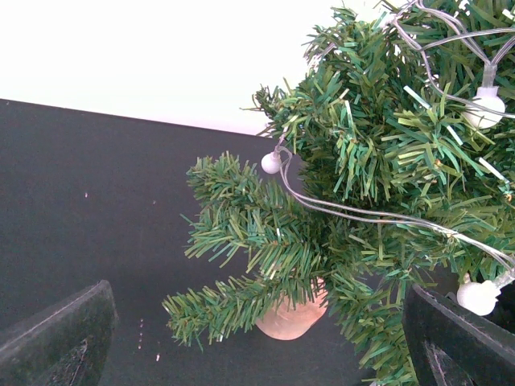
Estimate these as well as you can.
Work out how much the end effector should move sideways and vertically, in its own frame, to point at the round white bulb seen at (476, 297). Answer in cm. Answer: 11 centimeters right; 4 centimeters down.
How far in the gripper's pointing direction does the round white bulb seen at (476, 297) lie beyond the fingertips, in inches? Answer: 2 inches.
